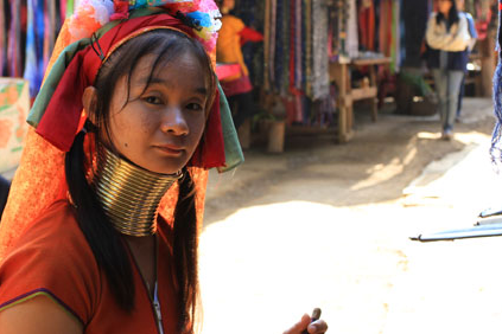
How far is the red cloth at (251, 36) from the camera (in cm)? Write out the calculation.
Edges: (239, 36), (263, 36)
True size ≈ 28.0 cm
Size in pixels = 263 − 239 = 24 px
Focal length ≈ 700 px
Distance = focal length × true size ÷ size in pixels = 700 × 28.0 ÷ 24 = 816.7 cm
